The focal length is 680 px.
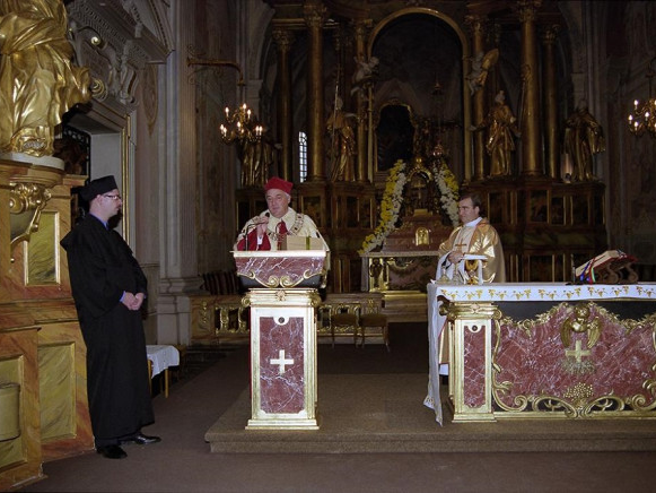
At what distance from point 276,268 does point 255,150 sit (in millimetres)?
12012

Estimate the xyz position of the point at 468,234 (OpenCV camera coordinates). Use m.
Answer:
(1.27, -0.11, 6.13)

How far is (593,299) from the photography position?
5.23 m

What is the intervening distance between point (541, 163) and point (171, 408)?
12227 millimetres

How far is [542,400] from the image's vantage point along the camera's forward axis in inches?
210

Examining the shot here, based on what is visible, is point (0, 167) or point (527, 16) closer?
point (0, 167)

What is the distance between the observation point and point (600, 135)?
15941 millimetres

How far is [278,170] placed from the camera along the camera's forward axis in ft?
62.2

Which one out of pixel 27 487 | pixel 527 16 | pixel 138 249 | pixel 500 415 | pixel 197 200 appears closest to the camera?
pixel 27 487

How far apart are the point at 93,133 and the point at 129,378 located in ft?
15.9

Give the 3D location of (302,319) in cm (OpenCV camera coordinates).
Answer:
(-20, 55, 511)

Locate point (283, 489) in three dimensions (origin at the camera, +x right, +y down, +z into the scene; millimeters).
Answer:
(-274, 1509, 4225)

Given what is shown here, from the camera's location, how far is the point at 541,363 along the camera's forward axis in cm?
532

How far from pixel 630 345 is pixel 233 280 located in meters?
9.63

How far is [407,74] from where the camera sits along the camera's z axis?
2306 centimetres

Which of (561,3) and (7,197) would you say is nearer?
(7,197)

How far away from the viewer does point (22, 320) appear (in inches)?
177

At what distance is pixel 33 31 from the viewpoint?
15.8 feet

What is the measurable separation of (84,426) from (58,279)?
1.13 metres

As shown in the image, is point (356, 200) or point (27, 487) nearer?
point (27, 487)

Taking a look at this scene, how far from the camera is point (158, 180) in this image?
10568 mm

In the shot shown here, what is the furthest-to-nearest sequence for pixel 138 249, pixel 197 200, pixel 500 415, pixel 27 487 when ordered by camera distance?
pixel 197 200
pixel 138 249
pixel 500 415
pixel 27 487

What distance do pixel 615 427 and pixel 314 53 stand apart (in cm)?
1326
